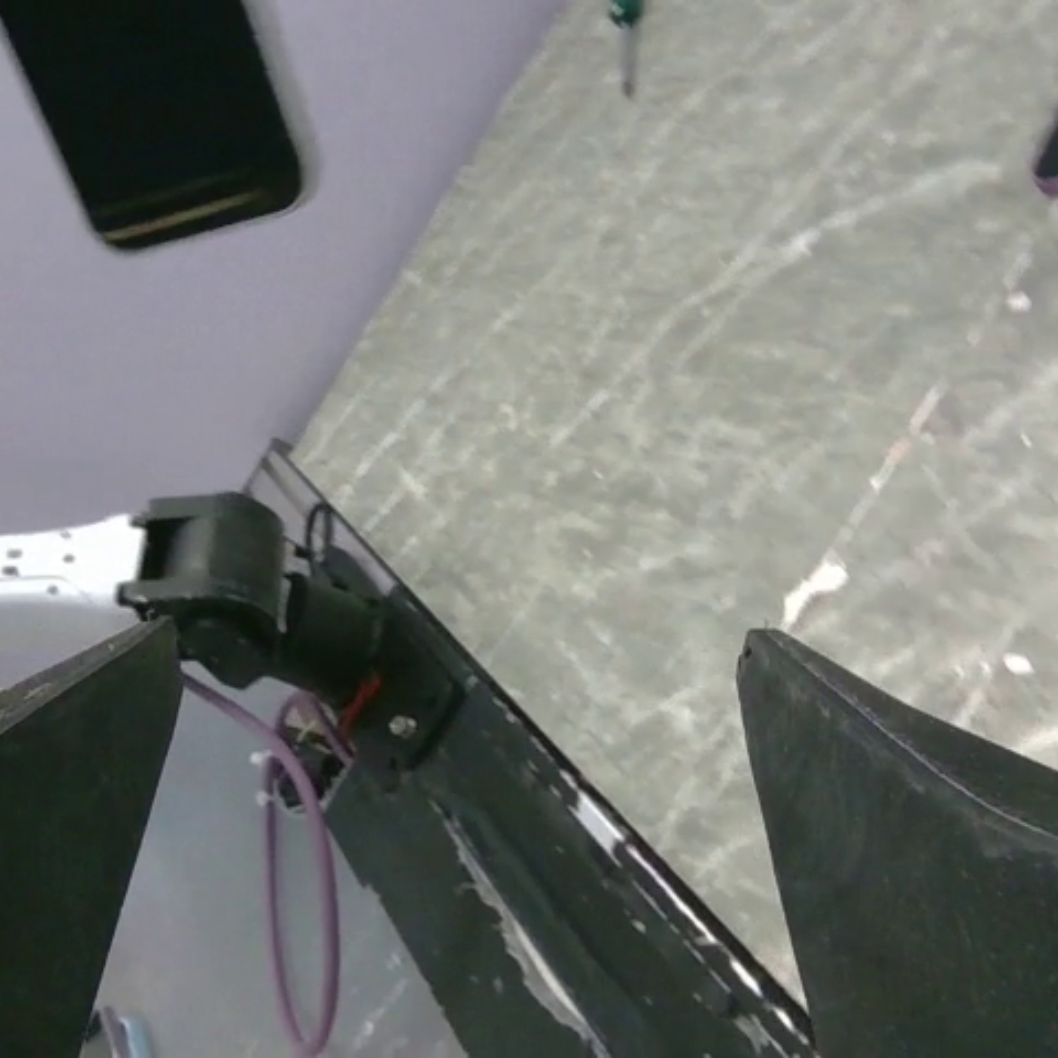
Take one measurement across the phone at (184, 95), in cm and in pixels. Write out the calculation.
Real size ≈ 5.4 cm
Edges: (49, 129), (272, 74)
Size in pixels = √((272 − 49)² + (129 − 74)²) = 230 px
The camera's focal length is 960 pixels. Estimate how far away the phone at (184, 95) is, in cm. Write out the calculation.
Distance from the camera = focal length × real size / size in pixels = 960 × 5.4 / 230 = 22.5 cm
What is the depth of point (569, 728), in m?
0.442
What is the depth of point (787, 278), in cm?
45.4
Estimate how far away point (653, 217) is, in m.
0.552
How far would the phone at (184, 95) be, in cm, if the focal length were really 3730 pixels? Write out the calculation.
Distance from the camera = focal length × real size / size in pixels = 3730 × 5.4 / 230 = 87.6 cm
